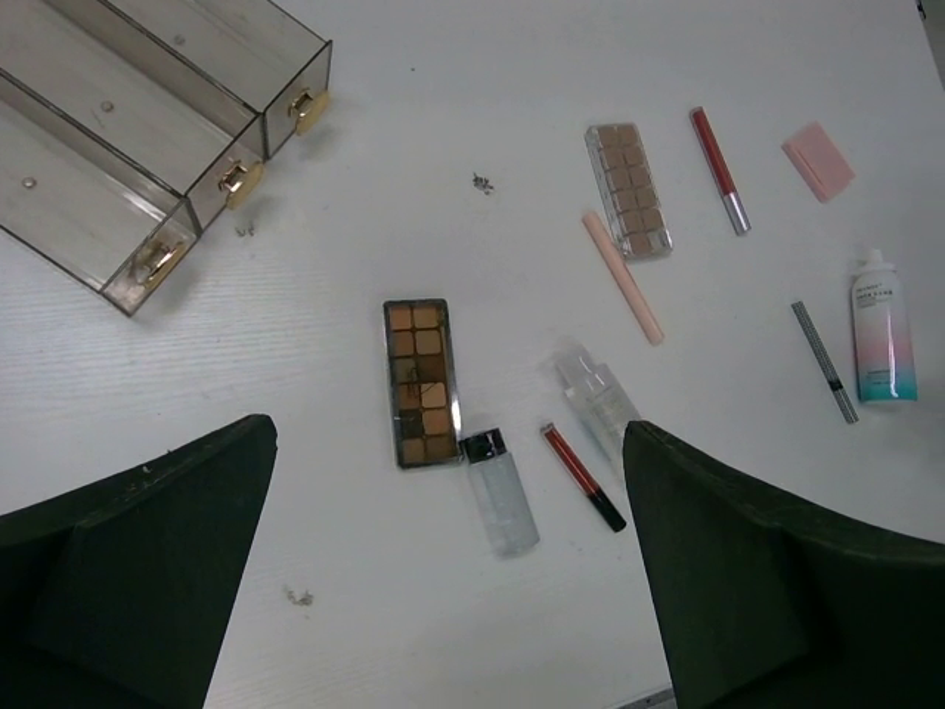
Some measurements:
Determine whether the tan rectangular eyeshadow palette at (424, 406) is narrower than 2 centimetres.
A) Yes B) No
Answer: B) No
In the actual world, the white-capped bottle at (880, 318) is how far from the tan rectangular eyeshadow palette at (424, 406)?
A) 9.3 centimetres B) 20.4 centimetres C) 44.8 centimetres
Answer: C) 44.8 centimetres
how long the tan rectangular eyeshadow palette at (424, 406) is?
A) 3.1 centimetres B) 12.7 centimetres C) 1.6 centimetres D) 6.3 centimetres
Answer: B) 12.7 centimetres
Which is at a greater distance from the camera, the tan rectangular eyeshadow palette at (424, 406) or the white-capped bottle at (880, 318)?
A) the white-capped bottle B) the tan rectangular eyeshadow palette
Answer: A) the white-capped bottle
